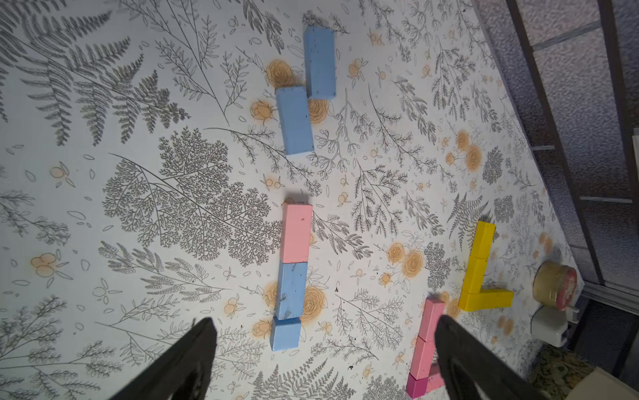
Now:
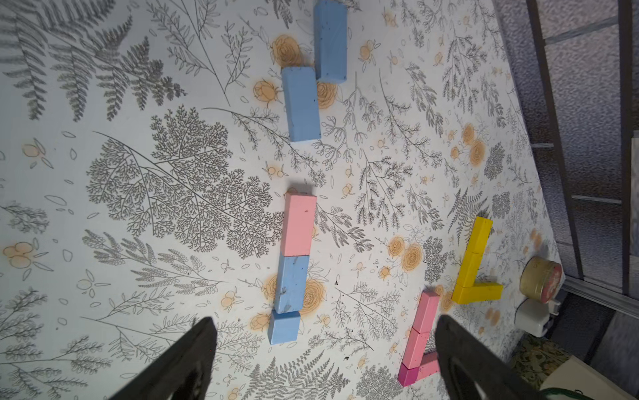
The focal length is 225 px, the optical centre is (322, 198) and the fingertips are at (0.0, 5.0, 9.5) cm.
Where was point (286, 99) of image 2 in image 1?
[280, 117]
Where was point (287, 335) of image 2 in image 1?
[288, 342]
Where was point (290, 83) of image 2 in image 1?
[283, 102]
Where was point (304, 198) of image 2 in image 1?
[300, 207]
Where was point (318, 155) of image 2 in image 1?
[313, 167]
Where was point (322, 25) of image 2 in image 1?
[311, 48]
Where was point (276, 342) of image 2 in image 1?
[278, 349]
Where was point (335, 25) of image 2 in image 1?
[323, 48]
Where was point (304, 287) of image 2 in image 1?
[303, 293]
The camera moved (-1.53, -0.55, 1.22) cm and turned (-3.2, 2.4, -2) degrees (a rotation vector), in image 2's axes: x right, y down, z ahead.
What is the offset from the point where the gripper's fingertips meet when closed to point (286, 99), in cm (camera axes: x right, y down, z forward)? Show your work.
Match in image 1: (280, 117)
Lens distortion: small
Without the rotation = (280, 117) rotated by (3.2, -2.4, 2) degrees = (272, 100)
Disparity in x = 272 - 286 = -14 px
Pixels from centre = 272 - 322 = -50 px
Depth = (focal length * move right - pixels from centre * move ahead) / disparity = (225 * (-1.53) - (-50) * 1.22) / (-14) = (-344.25 - (-61)) / (-14) = -283.25 / (-14) = 20.2 cm
Right of the camera: about -3.3 cm
Down from the camera: about -8.3 cm
Offset = (right, down, depth) - fingertips = (-3.3, -8.3, 20.2) - (0.0, 5.0, 9.5) = (-3.3, -13.3, 10.7) cm
Between the fingers? no
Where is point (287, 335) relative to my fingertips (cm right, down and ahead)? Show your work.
Match in image 1: (288, 342)
Lens distortion: small
Without the rotation = (288, 342) rotated by (3.2, -2.4, 2) degrees = (275, 324)
Disparity in x = 275 - 287 = -12 px
Pixels from centre = 275 - 322 = -47 px
Depth = (focal length * move right - pixels from centre * move ahead) / disparity = (225 * (-1.53) - (-47) * 1.22) / (-12) = (-344.25 - (-57.34)) / (-12) = -286.91 / (-12) = 23.9 cm
Right of the camera: about -3.8 cm
Down from the camera: about 13.6 cm
Offset = (right, down, depth) - fingertips = (-3.8, 13.6, 23.9) - (0.0, 5.0, 9.5) = (-3.8, 8.6, 14.4) cm
Between the fingers? no
